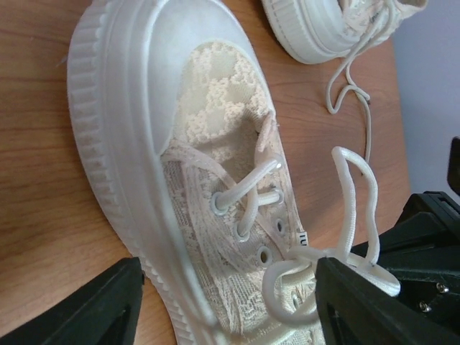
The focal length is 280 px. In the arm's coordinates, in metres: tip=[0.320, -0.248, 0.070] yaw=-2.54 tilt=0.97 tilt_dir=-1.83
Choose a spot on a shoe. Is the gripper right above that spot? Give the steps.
Shoe: at (175, 125)
Where the gripper would land: (209, 271)
Offset right in the image ≈ -0.017 m
Offset up in the image ≈ 0.050 m
Image right, in the arm's axes = (cos(yaw), sin(yaw)) = (cos(-2.54), sin(-2.54)) = (-0.824, -0.566)
Image up, in the arm's axes = (-sin(yaw), cos(yaw)) = (0.566, -0.824)
Move = offset right × image right + offset up × image up = -0.017 × (-0.824, -0.566) + 0.050 × (0.566, -0.824) = (0.042, -0.032) m
New position = tip + move = (0.320, -0.248) + (0.042, -0.032) = (0.362, -0.280) m
Distance to move = √(0.042² + (-0.032)²) = 0.053 m
Lined up (within 0.02 m)? 0.053 ≥ 0.02, so no
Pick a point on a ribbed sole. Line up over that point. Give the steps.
Ribbed sole: at (85, 46)
Where the gripper would land: (209, 271)
Offset right in the image ≈ -0.040 m
Offset up in the image ≈ 0.080 m
Image right, in the arm's axes = (cos(yaw), sin(yaw)) = (cos(-2.54), sin(-2.54)) = (-0.824, -0.566)
Image up, in the arm's axes = (-sin(yaw), cos(yaw)) = (0.566, -0.824)
Move = offset right × image right + offset up × image up = -0.040 × (-0.824, -0.566) + 0.080 × (0.566, -0.824) = (0.078, -0.043) m
New position = tip + move = (0.320, -0.248) + (0.078, -0.043) = (0.398, -0.291) m
Distance to move = √(0.078² + (-0.043)²) = 0.089 m
Lined up to begin with (within 0.02 m)? 0.089 ≥ 0.02, so no
